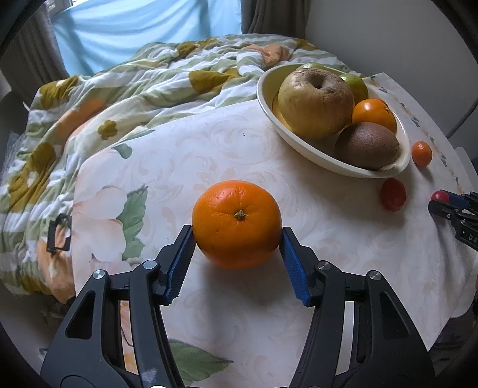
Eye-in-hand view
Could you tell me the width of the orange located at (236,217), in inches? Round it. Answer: Around 2 inches.
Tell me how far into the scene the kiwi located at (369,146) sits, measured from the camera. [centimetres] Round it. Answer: Around 12 centimetres.
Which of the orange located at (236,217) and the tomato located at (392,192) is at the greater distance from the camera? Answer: The tomato.
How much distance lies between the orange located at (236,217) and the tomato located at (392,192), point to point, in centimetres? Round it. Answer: Around 15 centimetres.
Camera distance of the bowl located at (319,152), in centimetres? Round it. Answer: Around 13 centimetres.
